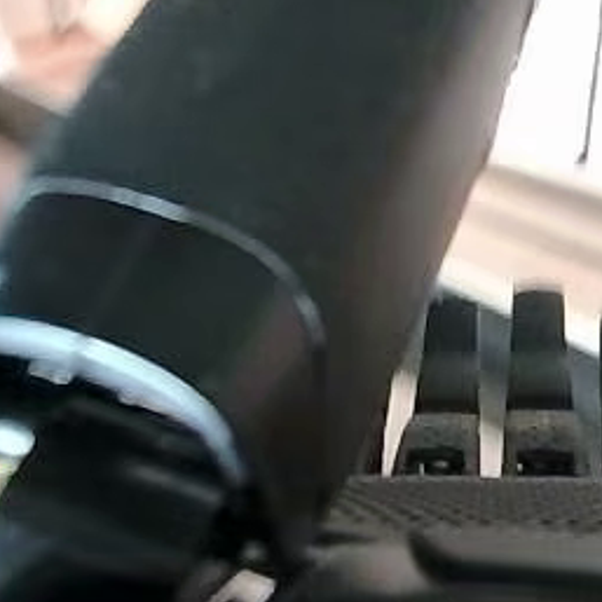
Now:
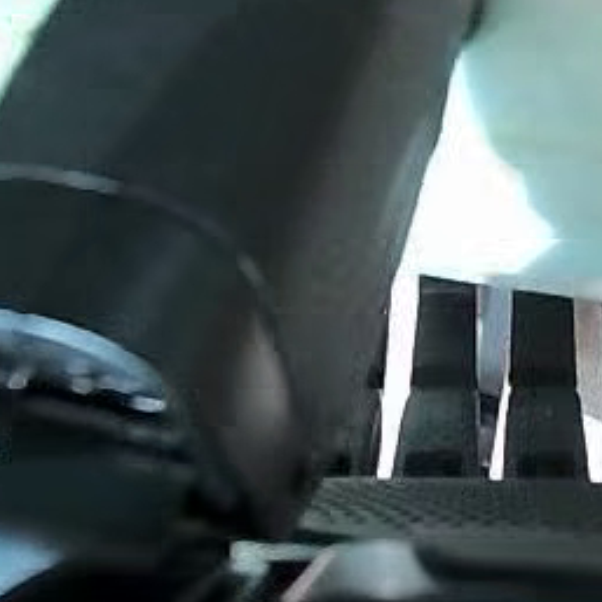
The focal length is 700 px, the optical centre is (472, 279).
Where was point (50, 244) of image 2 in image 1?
on the gripper
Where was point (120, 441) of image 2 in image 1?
on the gripper
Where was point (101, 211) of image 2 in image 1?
on the gripper
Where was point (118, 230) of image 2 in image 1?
on the gripper
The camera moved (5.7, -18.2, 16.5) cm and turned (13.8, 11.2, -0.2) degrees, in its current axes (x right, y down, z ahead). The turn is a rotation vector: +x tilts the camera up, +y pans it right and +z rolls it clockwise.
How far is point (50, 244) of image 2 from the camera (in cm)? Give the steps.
In image 1: it moves with the camera, so can't triangulate
Depth by eye ≈ 5.0 cm
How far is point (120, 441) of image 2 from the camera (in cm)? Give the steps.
In image 1: it moves with the camera, so can't triangulate
Depth by eye ≈ 5.4 cm
